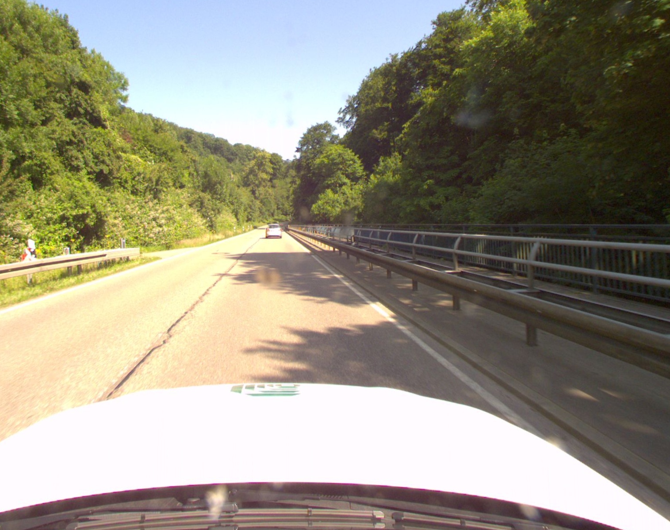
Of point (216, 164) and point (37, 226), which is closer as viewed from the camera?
point (37, 226)

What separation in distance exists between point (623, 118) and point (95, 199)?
71.5ft

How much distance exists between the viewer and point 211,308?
6618 millimetres

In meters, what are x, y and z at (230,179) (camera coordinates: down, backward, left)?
(-9.20, -45.34, 11.60)

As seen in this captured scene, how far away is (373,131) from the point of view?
76521 mm

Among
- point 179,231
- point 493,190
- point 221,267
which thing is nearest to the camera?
point 221,267

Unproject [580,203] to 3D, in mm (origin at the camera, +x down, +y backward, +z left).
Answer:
(-2574, -19415, -9772)

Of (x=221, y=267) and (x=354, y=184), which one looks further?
(x=354, y=184)

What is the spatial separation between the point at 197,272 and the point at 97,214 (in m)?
12.3

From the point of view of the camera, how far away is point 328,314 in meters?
6.48

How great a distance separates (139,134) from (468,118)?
98.4 feet

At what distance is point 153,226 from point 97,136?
6847 mm

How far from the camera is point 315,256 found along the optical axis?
18.1 metres

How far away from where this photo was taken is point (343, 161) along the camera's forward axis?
249 feet

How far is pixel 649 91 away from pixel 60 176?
88.5 feet

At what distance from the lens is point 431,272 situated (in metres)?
7.42

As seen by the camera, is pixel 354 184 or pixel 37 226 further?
pixel 354 184

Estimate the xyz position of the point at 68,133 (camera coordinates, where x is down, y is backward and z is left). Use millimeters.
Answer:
(-7411, -21957, 15361)

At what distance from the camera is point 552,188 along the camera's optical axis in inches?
741

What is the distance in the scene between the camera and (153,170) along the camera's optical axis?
3024 cm

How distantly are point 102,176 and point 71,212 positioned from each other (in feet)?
27.4

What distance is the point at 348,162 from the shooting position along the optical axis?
7571 centimetres

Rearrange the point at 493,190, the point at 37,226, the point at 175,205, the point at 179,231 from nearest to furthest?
the point at 37,226, the point at 493,190, the point at 179,231, the point at 175,205
